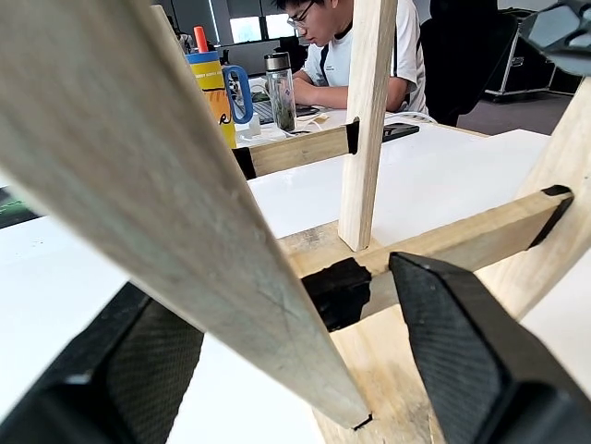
Is it the case that the spot at (209, 95) is closer to the camera than the leg at (174, 185)?
a) No b) Yes
a
What is the distance between the camera and the spot at (30, 190)?
a) 2.7 centimeters b) 7.3 centimeters c) 4.4 centimeters d) 1.6 centimeters
c
I'd like the distance from the camera to the spot at (571, 129).
a) 13.9 centimeters b) 8.0 centimeters c) 4.7 centimeters d) 24.0 centimeters
a
From the camera's point of view, which is nearer: the spot at (506, 244) or the spot at (275, 340)?
a) the spot at (506, 244) b) the spot at (275, 340)
b
How far is the spot at (394, 145) from where the picture was taken?
a) 34.4 centimeters b) 12.8 centimeters c) 56.6 centimeters d) 21.0 centimeters
c
More than 2 centimeters between the camera and the spot at (59, 146)?
a) No b) Yes
b
What's the spatial distance between the leg at (174, 185) and the spot at (275, 340)?
a) 4.9 centimeters b) 2.4 centimeters c) 1.2 centimeters d) 0.6 centimeters
a
In the actual world, the spot at (59, 146) is how far from the spot at (30, 190)?
0.9 centimeters.
